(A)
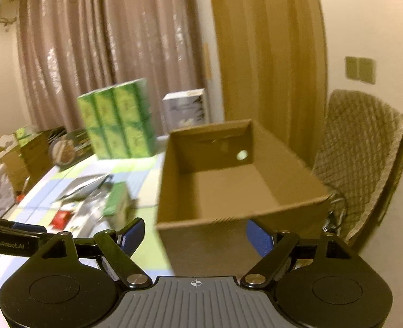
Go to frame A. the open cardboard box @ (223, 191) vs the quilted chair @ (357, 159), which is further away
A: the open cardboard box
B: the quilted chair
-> B
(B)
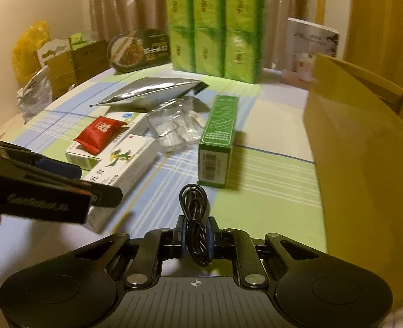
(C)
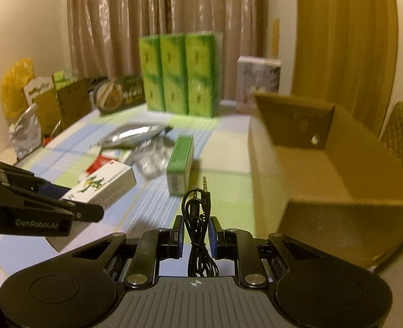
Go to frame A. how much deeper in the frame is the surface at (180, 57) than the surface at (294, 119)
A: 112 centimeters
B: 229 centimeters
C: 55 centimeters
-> C
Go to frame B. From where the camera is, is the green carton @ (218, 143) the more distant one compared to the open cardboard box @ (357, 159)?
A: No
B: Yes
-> B
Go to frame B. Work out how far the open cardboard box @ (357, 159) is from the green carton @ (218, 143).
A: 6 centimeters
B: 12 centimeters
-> B
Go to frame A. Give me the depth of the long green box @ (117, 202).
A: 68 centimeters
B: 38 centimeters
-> B
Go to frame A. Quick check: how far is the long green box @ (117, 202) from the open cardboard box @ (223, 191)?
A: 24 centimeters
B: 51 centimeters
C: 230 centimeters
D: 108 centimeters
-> A
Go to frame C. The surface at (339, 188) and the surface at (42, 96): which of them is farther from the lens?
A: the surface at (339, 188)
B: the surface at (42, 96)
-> B
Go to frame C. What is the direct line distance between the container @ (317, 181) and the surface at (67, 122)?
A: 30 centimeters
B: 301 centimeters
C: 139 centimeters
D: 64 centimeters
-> C
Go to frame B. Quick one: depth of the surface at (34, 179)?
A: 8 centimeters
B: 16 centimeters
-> A
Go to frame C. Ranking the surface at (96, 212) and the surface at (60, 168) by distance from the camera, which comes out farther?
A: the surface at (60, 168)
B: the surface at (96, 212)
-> A
